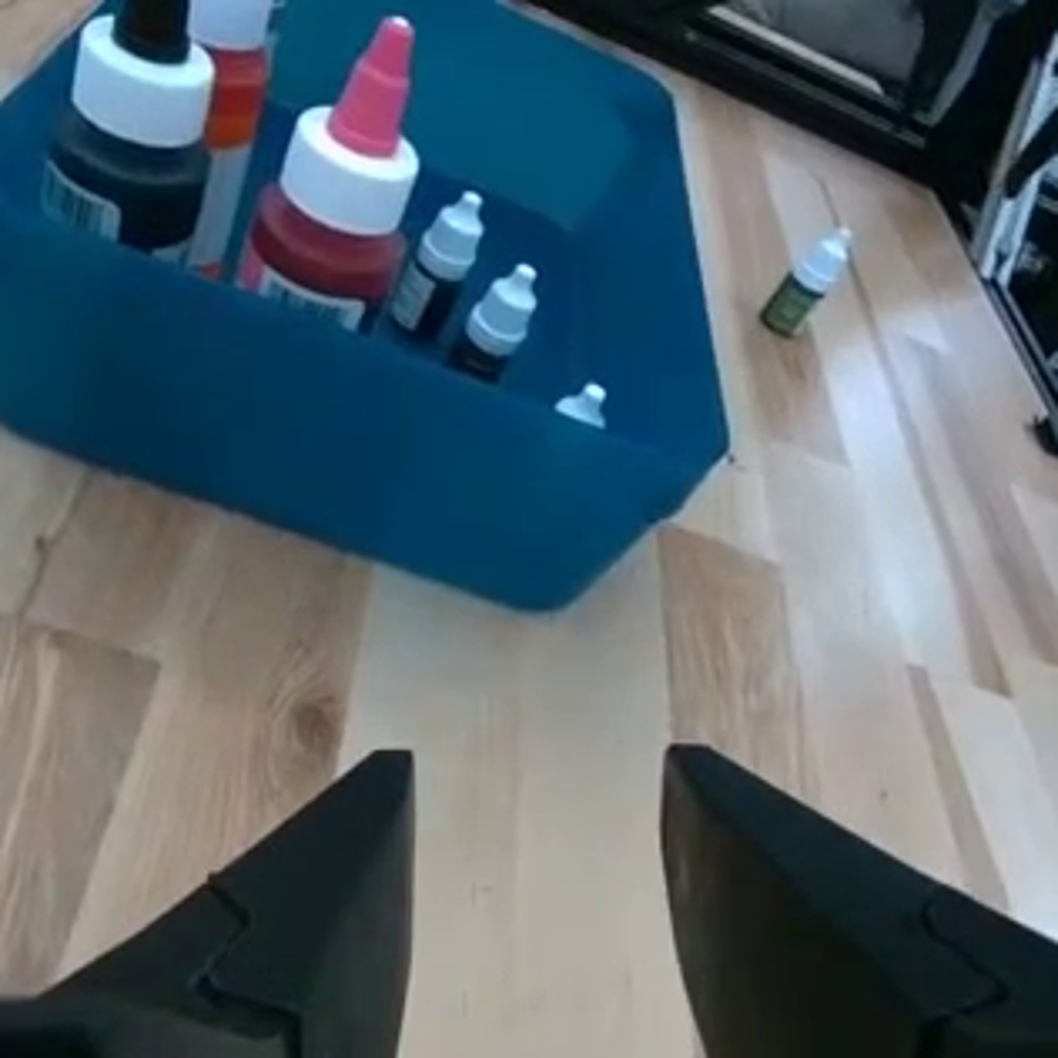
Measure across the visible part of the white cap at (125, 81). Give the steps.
Physical size ≈ 2.6 cm
Endpoints: (80, 66), (207, 108)
Size in pixels = √((207 − 80)² + (108 − 66)²) = 134 px
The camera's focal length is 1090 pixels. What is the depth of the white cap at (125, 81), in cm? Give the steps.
Distance from the camera = focal length × physical size ÷ size in pixels = 1090 × 2.6 ÷ 134 = 21.1 cm
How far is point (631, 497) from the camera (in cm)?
26.7
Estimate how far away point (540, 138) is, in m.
0.450
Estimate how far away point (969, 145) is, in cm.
69.3
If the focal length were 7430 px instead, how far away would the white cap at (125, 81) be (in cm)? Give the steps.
Distance from the camera = focal length × physical size ÷ size in pixels = 7430 × 2.6 ÷ 134 = 144.2 cm
